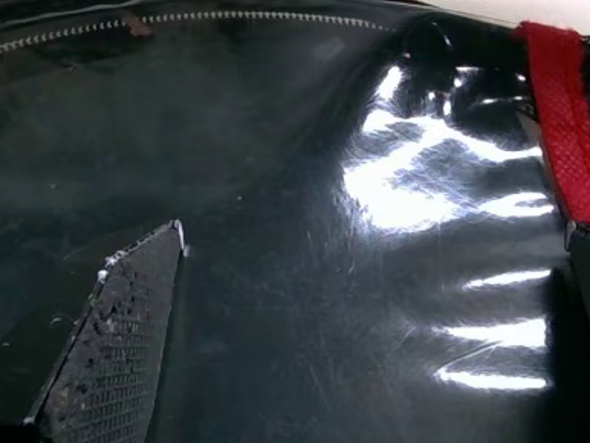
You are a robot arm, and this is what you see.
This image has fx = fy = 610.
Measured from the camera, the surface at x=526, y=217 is 11.2 cm away.
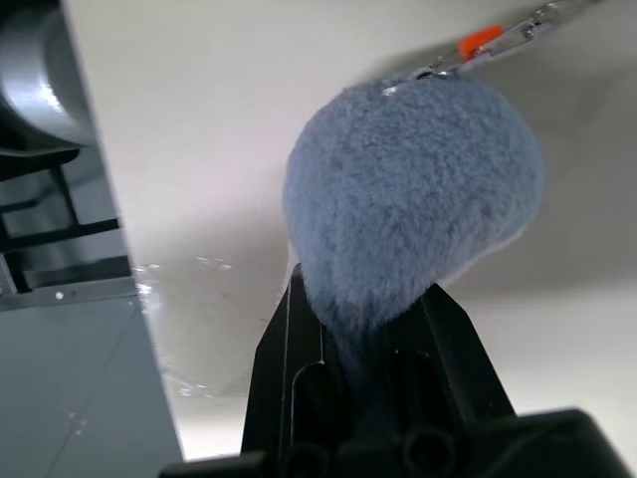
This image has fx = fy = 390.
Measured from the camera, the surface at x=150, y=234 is 14.6 cm away.
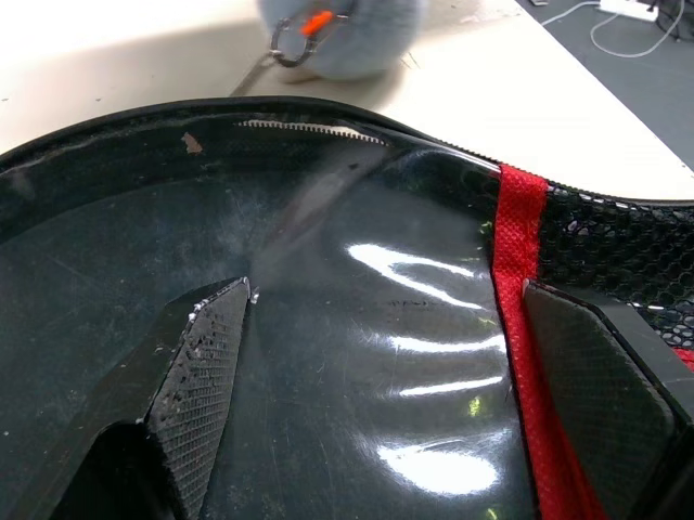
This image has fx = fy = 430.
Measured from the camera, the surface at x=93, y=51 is 16.7 cm away.
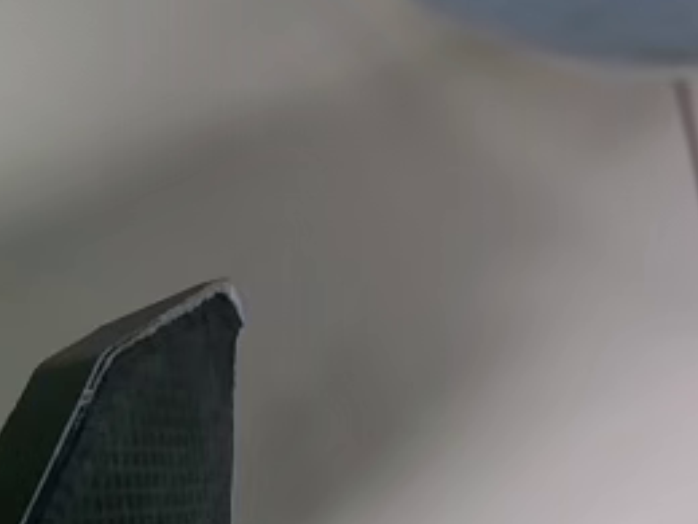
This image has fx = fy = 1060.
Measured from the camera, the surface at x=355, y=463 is 14.9 cm away.
